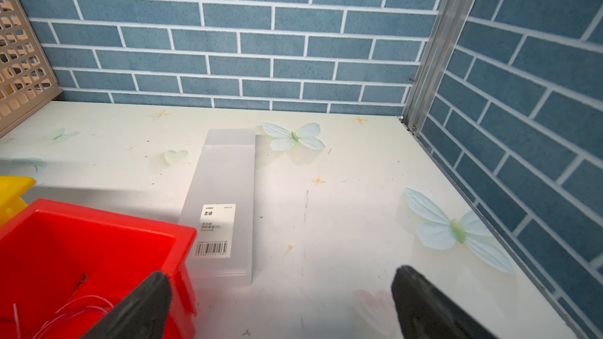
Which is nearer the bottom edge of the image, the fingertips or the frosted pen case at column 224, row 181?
the fingertips
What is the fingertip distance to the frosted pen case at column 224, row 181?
approx. 19.0 cm
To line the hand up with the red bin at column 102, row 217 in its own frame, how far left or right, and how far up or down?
11.8 cm left; 2.3 cm down
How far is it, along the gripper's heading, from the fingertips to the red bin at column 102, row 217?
approx. 5.7 cm
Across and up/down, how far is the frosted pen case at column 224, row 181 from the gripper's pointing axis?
6.2 cm left; 7.1 cm down
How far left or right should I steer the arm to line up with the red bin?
11.8 cm left
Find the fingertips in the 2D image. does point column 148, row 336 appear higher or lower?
lower
